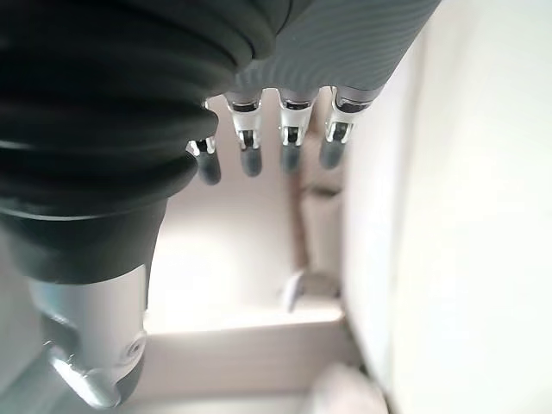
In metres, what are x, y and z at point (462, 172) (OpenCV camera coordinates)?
(0.392, -0.092, 0.529)

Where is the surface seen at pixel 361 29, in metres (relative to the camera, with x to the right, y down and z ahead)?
(0.027, -0.051, 0.072)

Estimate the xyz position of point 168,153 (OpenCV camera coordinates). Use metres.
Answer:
(-0.021, -0.015, 0.062)

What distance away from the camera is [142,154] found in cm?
5.6

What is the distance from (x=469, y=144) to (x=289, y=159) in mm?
509

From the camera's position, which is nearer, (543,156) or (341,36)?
(341,36)

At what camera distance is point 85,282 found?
7.6 centimetres

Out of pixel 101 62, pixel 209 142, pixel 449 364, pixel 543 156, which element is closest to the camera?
pixel 101 62

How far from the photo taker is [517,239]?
422 mm

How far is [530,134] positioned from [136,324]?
1.810 feet

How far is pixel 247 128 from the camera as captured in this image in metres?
0.152

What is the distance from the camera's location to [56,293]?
0.176 feet

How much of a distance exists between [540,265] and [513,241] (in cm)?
5.1

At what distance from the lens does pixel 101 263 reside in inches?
2.91

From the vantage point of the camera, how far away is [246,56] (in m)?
0.065

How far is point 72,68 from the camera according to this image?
44 millimetres

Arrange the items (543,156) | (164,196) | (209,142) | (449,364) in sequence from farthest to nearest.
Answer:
1. (449,364)
2. (543,156)
3. (209,142)
4. (164,196)

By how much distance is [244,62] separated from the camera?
2.67 inches

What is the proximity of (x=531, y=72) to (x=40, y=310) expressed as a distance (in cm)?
58.8

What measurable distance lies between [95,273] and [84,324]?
20 mm

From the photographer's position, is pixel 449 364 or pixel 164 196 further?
pixel 449 364

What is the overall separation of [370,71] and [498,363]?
622 mm

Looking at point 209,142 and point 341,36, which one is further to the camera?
point 209,142
